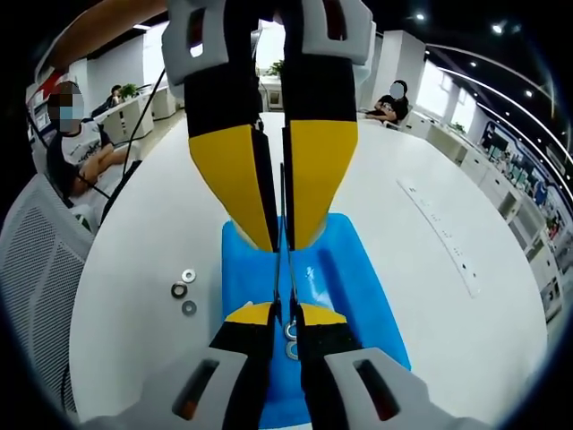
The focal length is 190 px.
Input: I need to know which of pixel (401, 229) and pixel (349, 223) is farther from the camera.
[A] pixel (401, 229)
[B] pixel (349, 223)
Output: A
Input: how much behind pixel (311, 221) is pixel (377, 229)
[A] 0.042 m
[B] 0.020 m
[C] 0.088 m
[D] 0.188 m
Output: D
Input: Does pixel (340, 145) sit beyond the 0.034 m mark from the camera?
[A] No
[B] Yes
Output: B
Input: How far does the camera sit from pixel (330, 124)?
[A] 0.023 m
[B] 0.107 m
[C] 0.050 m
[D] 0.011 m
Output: C
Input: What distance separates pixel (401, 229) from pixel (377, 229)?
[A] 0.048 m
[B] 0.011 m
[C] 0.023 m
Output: A
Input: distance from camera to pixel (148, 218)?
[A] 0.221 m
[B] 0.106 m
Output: A
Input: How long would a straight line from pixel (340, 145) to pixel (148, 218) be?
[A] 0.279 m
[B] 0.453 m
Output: A
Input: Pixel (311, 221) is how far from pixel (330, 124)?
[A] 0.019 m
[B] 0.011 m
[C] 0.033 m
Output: C
